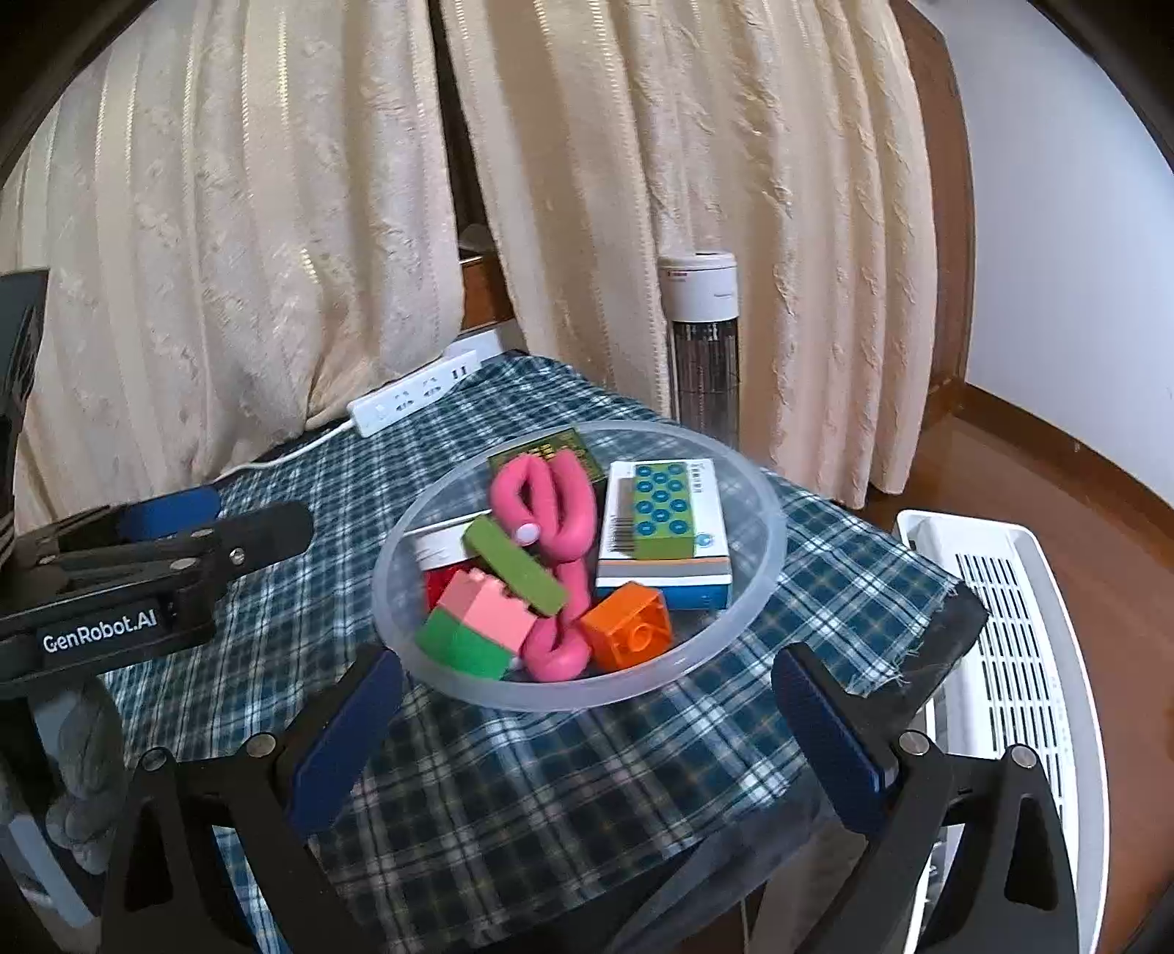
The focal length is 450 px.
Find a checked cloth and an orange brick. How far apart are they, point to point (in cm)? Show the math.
Checked cloth: pixel (483, 823), depth ≈ 14.5 cm
Orange brick: pixel (629, 630), depth ≈ 18.4 cm
Difference across the image ≈ 9.4 cm
Depth difference = 18.4 - 14.5 = 3.9 cm
Straight-line distance = sqrt(difference across the image^2 + depth difference^2) = sqrt(9.4^2 + 3.9^2) = 10.2 cm
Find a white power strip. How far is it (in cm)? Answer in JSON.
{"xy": [425, 385], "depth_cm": 52.9}
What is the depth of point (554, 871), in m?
0.126
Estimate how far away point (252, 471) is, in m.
0.508
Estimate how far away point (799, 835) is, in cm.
12.2
